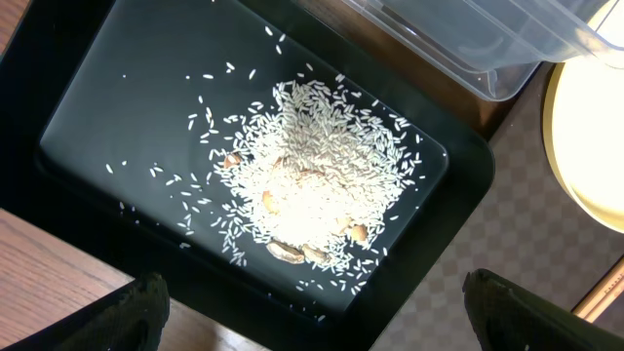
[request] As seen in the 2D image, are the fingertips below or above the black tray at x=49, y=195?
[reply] below
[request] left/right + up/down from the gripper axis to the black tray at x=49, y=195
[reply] left: 0.172 m, down: 0.029 m
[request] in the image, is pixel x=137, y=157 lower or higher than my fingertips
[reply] higher
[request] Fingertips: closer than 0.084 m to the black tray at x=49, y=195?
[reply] no
